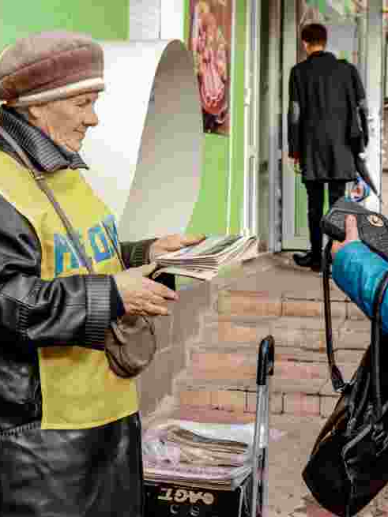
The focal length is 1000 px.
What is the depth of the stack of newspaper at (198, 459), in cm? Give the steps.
Opposite edges: (142, 451), (251, 457)
Actual size ~ 36.2 cm
Size in pixels = sqrt((251 - 142)**2 + (457 - 451)**2) = 109 px
Depth = focal length * actual size / size in pixels = 1000 * 36.2 / 109 = 332.1 cm
